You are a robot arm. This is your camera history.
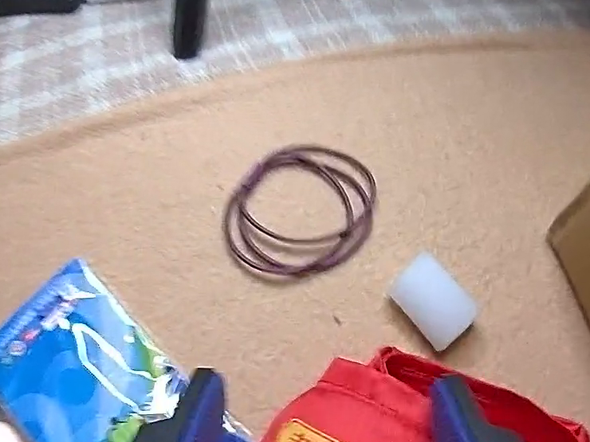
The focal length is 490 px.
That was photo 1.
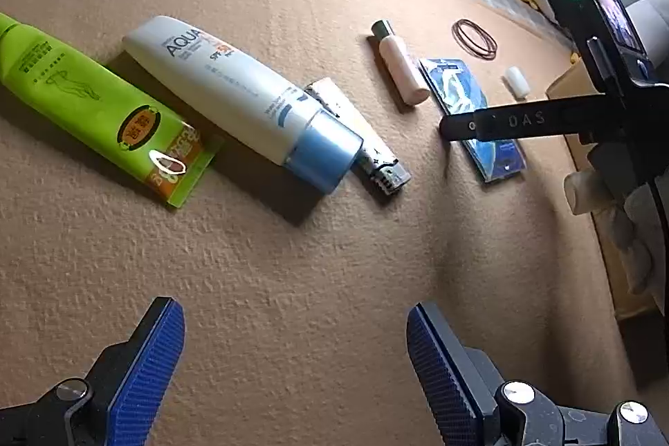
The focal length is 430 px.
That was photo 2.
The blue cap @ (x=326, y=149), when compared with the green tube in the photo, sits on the right.
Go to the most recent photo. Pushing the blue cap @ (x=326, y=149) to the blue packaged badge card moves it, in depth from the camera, farther
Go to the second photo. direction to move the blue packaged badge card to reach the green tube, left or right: left
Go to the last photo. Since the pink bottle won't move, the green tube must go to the right in the image to meet it.
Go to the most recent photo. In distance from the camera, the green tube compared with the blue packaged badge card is closer.
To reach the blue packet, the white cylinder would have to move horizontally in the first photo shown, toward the left.
